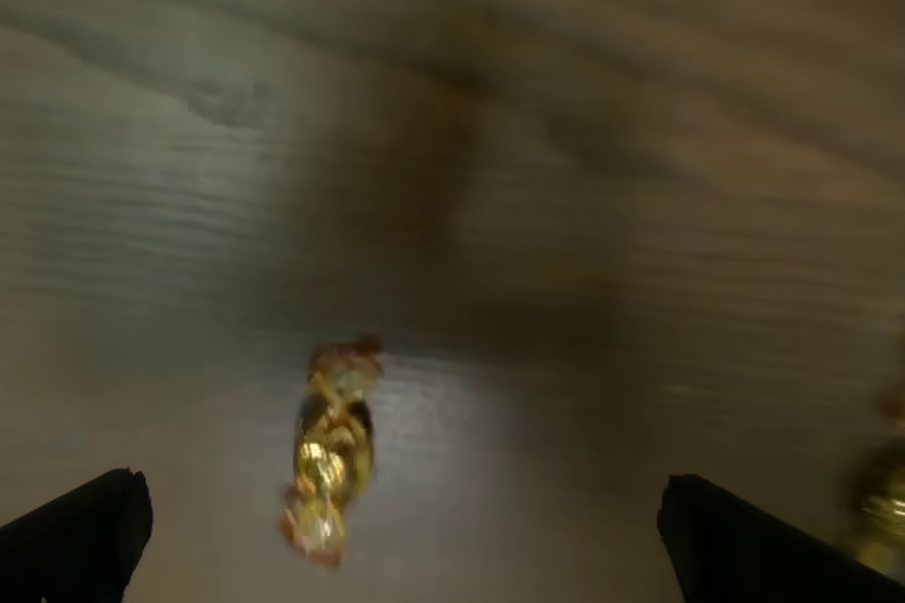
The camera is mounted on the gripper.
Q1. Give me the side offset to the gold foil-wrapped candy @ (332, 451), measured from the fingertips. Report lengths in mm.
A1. left by 20 mm

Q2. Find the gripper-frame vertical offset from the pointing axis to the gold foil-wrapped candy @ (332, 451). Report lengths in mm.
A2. down by 23 mm

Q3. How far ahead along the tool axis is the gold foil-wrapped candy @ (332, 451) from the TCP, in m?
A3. 0.030 m

